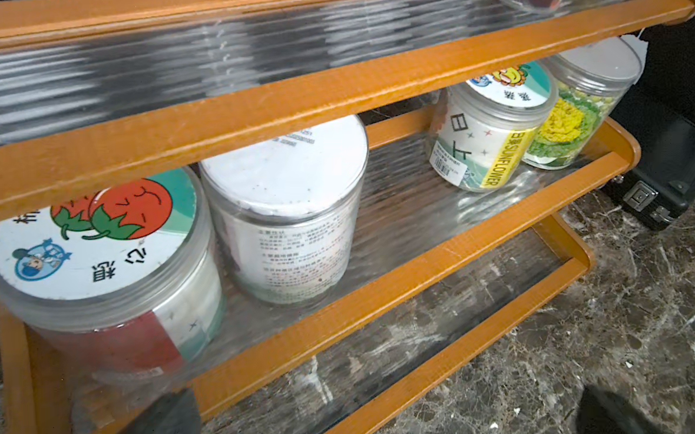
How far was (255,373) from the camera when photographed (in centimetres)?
23.3

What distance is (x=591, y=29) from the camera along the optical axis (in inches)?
8.99

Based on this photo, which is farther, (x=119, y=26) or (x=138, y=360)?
(x=138, y=360)

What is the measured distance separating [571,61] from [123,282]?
30.9 cm

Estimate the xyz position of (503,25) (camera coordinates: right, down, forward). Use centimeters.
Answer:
(9.4, -10.8, 22.1)

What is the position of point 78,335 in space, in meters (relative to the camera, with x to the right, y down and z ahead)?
(-0.106, 0.043, 0.176)

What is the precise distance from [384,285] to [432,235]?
58mm

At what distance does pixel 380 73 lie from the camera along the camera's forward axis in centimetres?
17.6

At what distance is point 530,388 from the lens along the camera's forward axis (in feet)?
1.299

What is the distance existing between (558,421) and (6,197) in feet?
1.447

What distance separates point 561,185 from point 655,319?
0.253 metres

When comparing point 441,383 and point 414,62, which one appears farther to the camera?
point 441,383

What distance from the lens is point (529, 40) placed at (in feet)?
0.684

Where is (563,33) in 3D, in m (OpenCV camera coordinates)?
(0.131, -0.104, 0.220)

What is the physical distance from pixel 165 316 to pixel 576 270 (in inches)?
17.24

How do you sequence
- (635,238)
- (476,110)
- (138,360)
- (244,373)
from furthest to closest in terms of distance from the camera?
1. (635,238)
2. (476,110)
3. (244,373)
4. (138,360)

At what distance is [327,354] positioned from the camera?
400 millimetres

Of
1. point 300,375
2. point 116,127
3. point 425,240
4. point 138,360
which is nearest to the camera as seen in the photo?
point 116,127

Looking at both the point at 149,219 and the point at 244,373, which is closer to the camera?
the point at 149,219

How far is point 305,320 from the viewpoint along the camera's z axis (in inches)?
9.92

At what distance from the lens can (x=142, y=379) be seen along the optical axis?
0.748 ft

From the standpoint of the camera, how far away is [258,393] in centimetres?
37.7

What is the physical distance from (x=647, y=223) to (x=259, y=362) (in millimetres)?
559
